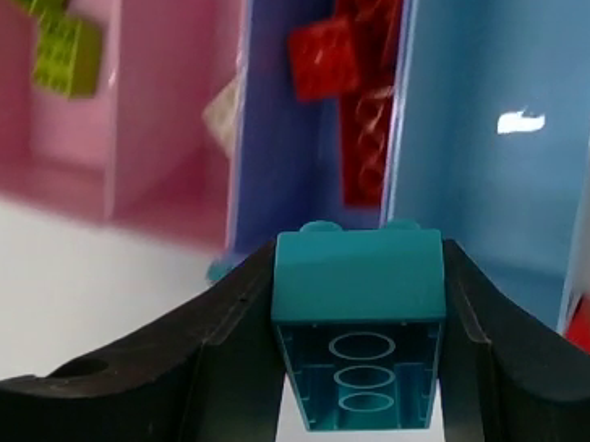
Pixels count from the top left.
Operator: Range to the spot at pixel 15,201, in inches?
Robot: From the viewpoint of this photo, the spot at pixel 15,201 is 14.3 inches away.
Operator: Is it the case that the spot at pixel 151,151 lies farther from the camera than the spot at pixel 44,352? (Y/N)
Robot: N
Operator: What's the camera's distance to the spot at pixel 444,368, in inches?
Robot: The spot at pixel 444,368 has a depth from the camera of 4.4 inches.
